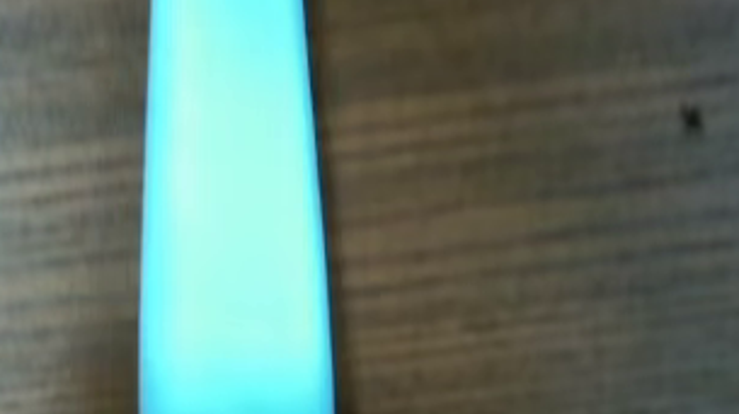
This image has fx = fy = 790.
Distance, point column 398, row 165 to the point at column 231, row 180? 0.020 m
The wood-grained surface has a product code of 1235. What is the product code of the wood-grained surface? Its product code is 1235.
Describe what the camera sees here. A long, smooth object, glowing pale cyan and slightly tapered, runs from the top edge of the view to the bottom. Behind it is a brown surface with wood grain, marked by a small dark spot towards the upper right. The picture is rather blurry.
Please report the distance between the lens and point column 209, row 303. 0.084 m
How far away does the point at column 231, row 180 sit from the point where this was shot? 0.083 m
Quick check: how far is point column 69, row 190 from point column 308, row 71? 0.030 m
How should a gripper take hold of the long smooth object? Gently, across its narrow width.
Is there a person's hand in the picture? No, there's no hand.
